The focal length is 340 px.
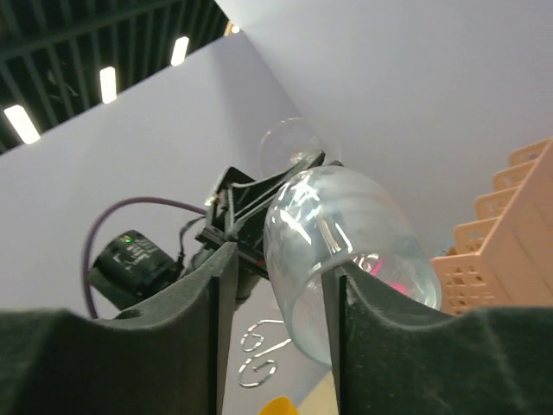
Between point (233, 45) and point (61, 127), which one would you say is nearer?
point (61, 127)

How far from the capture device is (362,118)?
0.874 metres

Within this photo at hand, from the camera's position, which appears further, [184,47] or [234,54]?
[184,47]

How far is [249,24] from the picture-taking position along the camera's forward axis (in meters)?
0.981

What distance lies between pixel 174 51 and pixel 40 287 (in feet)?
8.916

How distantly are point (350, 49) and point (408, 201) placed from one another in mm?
423

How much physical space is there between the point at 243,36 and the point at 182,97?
0.272 metres

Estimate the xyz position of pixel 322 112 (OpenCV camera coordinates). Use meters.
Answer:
(0.116, -0.284, 0.972)

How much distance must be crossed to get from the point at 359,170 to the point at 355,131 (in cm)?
12.9

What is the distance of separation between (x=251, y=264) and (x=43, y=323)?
200 millimetres

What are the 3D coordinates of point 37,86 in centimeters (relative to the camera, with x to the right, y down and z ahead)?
(-167.7, -85.7, 229.6)

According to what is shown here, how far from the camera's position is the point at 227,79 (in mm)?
972

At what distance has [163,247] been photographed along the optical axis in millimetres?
851

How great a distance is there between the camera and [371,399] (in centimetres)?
8.7

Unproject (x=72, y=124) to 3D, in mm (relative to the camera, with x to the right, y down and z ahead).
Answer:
(-519, -217, 829)

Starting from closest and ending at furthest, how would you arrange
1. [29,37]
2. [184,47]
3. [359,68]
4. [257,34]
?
[359,68], [257,34], [29,37], [184,47]

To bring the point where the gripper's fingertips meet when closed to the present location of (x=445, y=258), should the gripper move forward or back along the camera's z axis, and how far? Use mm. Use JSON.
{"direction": "forward", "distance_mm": 304}

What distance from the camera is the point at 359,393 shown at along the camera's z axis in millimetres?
96

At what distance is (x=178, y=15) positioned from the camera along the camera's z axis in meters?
2.568

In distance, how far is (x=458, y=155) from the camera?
0.732 meters

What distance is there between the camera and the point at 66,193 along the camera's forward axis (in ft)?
2.631

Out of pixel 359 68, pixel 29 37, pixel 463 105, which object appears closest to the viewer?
pixel 463 105

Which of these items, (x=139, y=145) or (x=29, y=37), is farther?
(x=29, y=37)

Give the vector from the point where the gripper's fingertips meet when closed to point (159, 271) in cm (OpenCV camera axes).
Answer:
(-10.3, 3.5, 13.8)

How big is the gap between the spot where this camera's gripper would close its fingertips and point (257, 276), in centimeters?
11.7

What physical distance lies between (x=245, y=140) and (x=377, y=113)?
1.194 ft

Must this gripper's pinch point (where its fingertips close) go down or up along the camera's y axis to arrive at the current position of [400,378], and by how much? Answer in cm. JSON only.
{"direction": "down", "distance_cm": 1.7}
